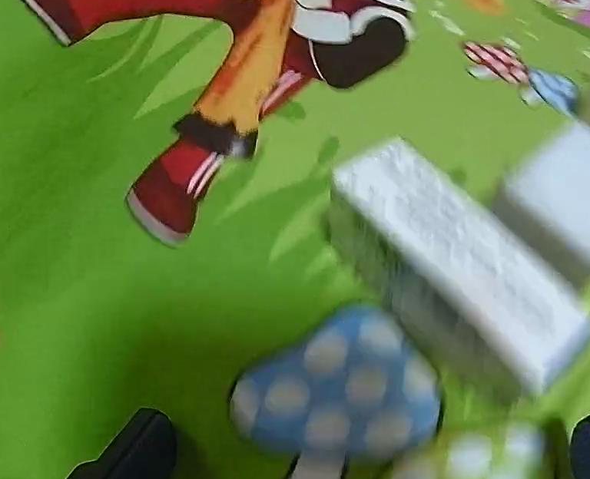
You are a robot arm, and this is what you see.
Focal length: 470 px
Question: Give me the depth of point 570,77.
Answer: approximately 22.7 cm

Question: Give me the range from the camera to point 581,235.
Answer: approximately 11.1 cm

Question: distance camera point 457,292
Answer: approximately 10.7 cm

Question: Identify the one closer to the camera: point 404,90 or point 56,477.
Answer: point 56,477

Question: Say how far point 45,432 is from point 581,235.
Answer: approximately 16.0 cm

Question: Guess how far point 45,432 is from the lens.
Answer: approximately 11.4 cm

